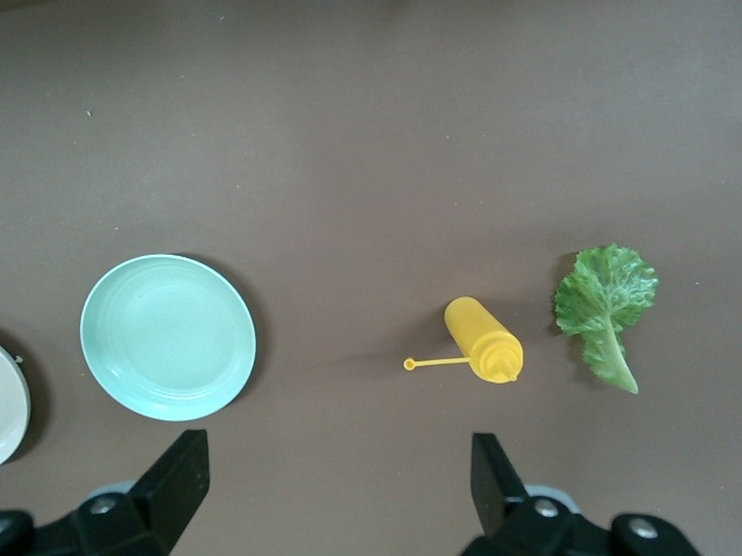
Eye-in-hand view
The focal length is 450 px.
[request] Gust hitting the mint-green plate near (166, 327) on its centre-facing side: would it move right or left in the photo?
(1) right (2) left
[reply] 2
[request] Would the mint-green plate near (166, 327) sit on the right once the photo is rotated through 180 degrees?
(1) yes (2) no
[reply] 1
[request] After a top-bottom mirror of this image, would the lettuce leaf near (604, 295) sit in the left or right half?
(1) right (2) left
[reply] 1
